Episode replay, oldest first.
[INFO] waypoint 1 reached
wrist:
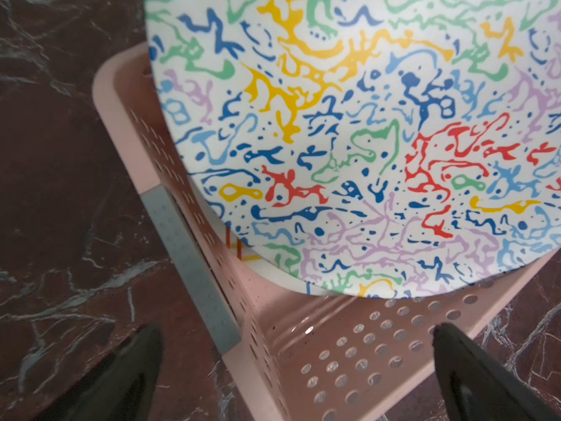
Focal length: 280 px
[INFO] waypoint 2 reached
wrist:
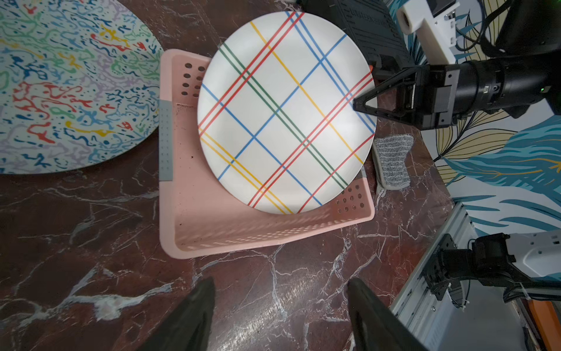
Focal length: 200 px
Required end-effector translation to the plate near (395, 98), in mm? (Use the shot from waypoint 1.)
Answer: right: 47 mm, then up: 58 mm, then forward: 72 mm
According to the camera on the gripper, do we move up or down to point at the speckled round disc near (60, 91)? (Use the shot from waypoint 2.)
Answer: up
